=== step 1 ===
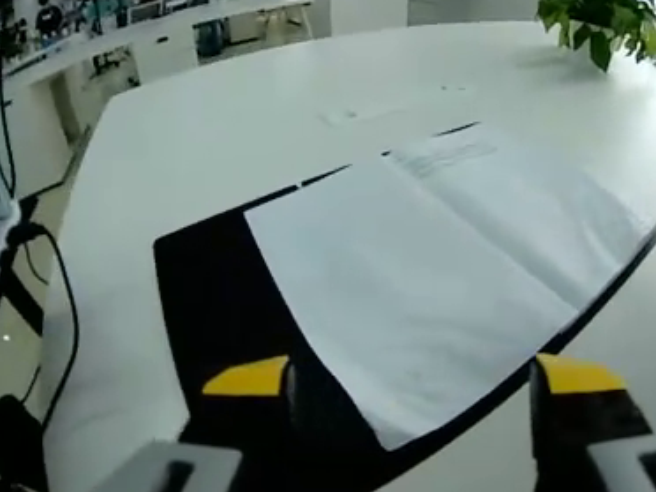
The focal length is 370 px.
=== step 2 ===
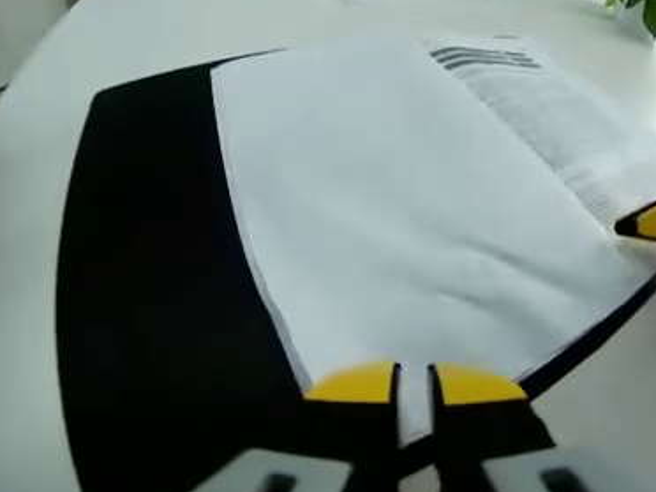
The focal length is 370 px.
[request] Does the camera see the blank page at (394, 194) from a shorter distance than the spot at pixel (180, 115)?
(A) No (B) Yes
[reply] B
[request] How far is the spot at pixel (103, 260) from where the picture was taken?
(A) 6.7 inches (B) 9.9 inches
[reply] A
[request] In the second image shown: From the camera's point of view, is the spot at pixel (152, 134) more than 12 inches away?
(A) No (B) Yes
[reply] A
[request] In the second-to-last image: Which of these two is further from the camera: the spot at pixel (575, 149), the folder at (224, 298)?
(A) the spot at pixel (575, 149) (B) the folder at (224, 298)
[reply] A
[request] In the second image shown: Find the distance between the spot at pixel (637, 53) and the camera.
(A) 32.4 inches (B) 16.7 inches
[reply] B
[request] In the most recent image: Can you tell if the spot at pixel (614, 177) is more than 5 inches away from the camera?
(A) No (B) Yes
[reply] B
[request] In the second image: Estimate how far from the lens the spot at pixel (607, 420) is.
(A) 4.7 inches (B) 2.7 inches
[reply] A
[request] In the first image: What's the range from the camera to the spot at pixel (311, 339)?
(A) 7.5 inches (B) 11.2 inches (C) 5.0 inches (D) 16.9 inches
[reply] B
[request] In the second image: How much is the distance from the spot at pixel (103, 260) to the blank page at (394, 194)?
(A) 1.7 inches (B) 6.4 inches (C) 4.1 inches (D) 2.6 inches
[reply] B
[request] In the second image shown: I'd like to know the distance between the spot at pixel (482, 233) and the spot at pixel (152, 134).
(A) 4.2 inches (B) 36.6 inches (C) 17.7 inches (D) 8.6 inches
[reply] D
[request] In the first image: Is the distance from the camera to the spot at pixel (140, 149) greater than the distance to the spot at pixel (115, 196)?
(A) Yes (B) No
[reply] A
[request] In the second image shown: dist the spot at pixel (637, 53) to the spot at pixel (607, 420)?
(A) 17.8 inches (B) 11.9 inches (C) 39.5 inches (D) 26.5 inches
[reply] D
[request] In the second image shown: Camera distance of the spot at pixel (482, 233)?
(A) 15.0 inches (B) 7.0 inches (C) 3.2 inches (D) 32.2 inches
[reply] B
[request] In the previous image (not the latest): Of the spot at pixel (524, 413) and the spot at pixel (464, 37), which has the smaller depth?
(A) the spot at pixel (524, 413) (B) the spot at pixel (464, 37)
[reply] A
